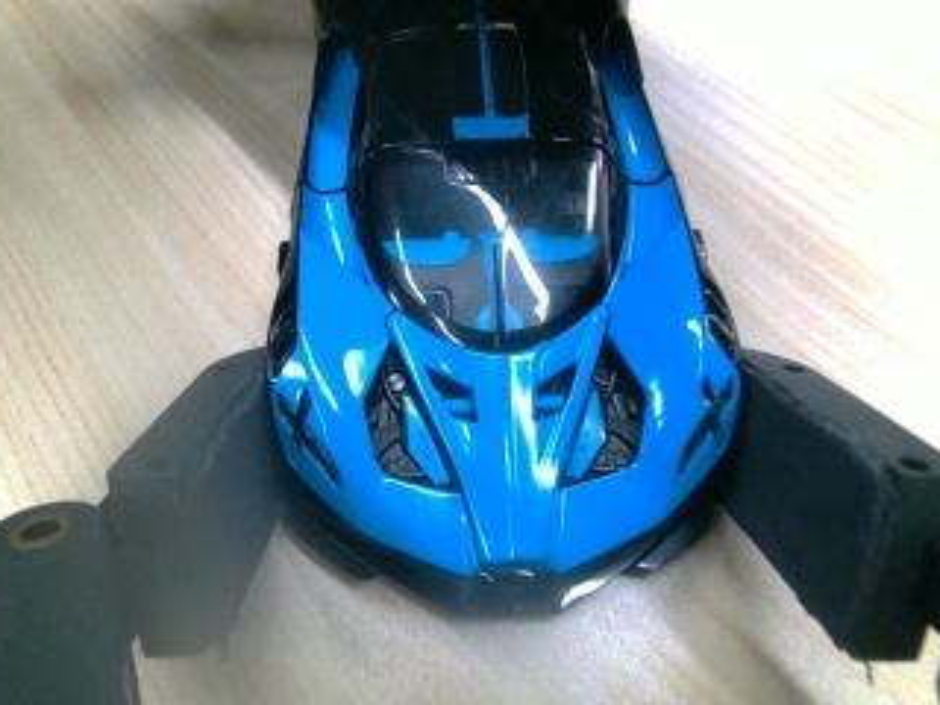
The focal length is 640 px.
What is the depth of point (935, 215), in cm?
13.2
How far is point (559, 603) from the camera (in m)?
0.076
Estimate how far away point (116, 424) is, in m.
0.111
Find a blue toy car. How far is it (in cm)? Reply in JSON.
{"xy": [500, 345], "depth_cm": 8.1}
